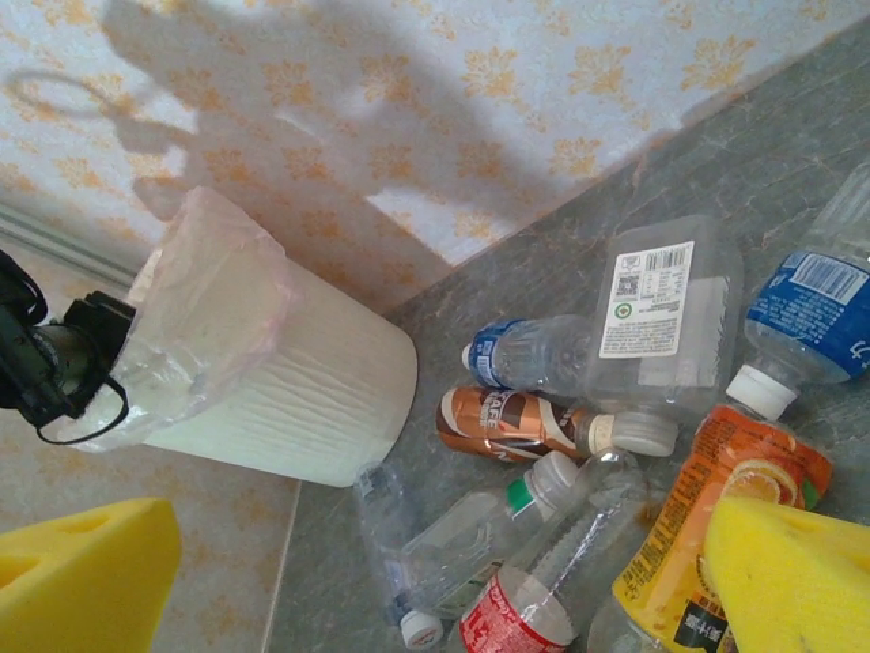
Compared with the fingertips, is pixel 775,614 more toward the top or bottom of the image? Bottom
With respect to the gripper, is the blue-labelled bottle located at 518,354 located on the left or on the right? Right
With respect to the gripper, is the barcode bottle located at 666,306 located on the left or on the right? Right
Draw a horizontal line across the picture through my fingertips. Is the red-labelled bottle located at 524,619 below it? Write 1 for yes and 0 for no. 1
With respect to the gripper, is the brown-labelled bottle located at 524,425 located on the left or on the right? Right
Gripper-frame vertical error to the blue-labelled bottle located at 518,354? Down 136 millimetres
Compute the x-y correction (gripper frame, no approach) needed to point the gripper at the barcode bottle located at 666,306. Right 151 millimetres / down 73 millimetres
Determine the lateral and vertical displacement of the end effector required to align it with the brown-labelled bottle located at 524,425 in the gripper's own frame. Right 64 millimetres / down 180 millimetres
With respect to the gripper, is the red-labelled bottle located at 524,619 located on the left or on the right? Right
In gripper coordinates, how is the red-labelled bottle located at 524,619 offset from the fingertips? Right 52 millimetres / down 238 millimetres / forward 146 millimetres
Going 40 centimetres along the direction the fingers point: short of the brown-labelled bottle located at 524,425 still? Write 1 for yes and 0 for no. 0
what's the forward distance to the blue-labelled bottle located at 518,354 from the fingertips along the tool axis 302 millimetres
